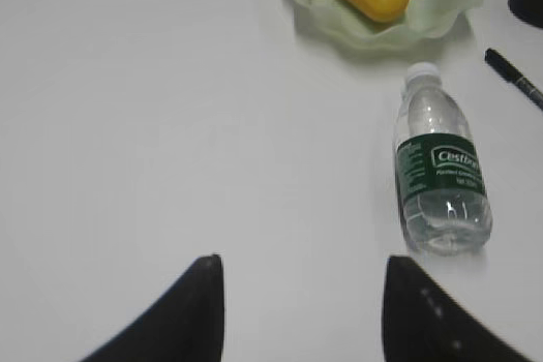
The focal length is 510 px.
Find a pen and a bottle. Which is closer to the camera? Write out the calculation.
Pen: at (494, 60), depth ≈ 51.8 cm
Bottle: at (444, 205), depth ≈ 35.4 cm
Comparison: 35.4 < 51.8
Answer: bottle
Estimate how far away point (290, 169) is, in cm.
42.3
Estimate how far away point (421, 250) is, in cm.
38.2
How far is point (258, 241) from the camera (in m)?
0.379
